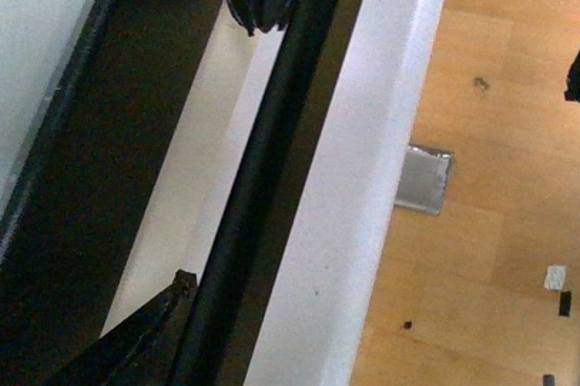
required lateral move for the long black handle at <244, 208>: Left
